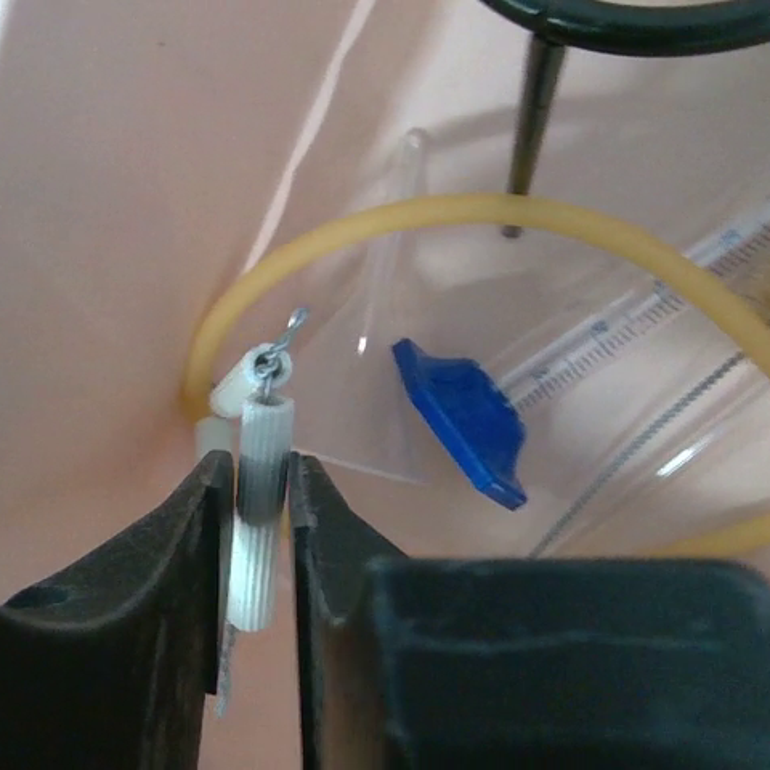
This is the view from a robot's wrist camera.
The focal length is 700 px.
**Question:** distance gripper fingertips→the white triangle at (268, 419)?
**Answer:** 1.6 centimeters

